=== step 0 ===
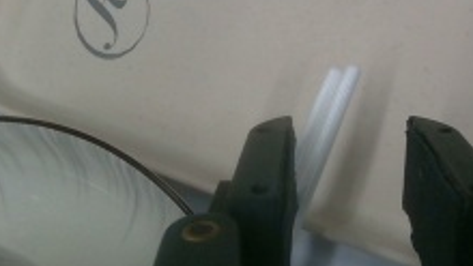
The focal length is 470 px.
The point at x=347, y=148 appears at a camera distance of 141 mm.
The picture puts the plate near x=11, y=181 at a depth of 158 mm.
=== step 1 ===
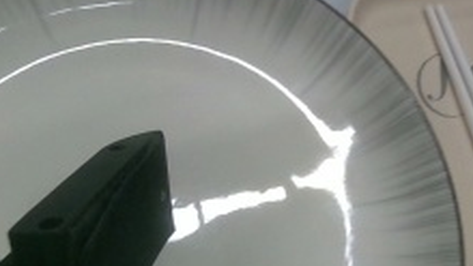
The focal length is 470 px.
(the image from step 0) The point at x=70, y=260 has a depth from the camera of 154 mm.
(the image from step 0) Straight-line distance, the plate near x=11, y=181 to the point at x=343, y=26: 117 mm.
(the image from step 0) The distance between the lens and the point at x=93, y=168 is 142 mm.
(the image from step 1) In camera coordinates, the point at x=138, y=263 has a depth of 85 mm.
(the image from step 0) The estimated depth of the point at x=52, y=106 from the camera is 170 mm.
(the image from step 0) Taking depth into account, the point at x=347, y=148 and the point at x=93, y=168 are 75 mm apart.
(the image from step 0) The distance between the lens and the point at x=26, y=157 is 151 mm.
